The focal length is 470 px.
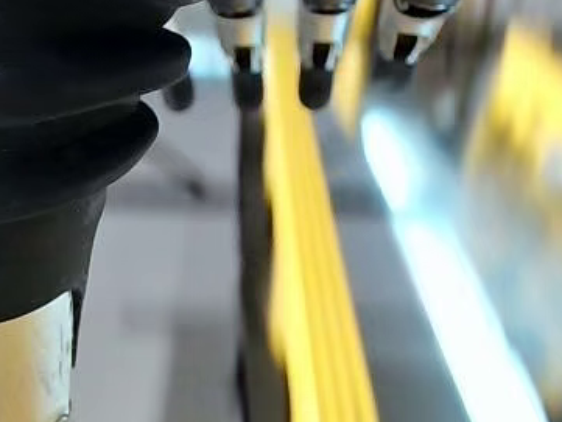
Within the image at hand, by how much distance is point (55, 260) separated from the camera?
0.069 meters

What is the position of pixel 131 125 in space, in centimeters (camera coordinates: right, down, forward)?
(-2.2, -1.3, 6.8)

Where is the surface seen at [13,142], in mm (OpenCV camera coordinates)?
(-32, -8, 53)

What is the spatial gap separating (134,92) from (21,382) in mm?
56

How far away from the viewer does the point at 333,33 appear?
175mm

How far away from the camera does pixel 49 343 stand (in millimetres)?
80

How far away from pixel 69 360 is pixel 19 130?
5.5 cm

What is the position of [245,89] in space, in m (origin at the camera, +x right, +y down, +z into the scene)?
(-0.015, -0.051, 0.193)

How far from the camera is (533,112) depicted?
0.872 m

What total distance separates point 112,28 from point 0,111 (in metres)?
0.018

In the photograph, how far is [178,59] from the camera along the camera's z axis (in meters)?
0.065

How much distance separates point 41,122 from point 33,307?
3.2 cm

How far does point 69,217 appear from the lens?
65mm

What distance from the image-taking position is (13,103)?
0.152 ft

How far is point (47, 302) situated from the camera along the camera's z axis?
7.3 cm

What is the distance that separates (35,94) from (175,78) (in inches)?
0.91

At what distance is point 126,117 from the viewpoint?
68mm
